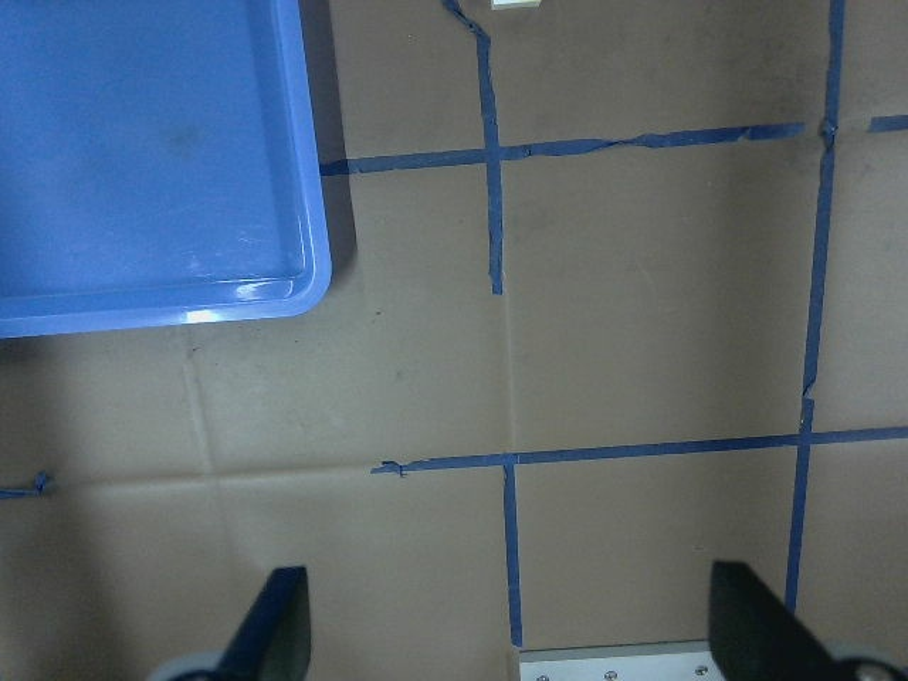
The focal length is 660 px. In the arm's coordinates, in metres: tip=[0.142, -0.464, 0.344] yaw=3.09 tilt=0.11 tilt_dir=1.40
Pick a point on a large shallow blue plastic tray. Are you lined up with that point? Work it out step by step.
Large shallow blue plastic tray: pixel (162, 187)
Going straight down, the gripper lands at: (478, 315)
Error right in the image ≈ -0.226 m
Error up in the image ≈ 0.100 m
Image right, in the arm's axes = (cos(yaw), sin(yaw)) = (cos(3.09), sin(3.09)) = (-0.999, 0.052)
Image up, in the arm's axes = (-sin(yaw), cos(yaw)) = (-0.052, -0.999)
Move = error right × image right + error up × image up = -0.226 × (-0.999, 0.052) + 0.100 × (-0.052, -0.999) = (0.221, -0.112) m
New position = tip + move = (0.142, -0.464) + (0.221, -0.112) = (0.363, -0.576) m
Distance to move = √(0.221² + (-0.112)²) = 0.248 m
Lined up (within 0.02 m)? 0.248 ≥ 0.02, so no
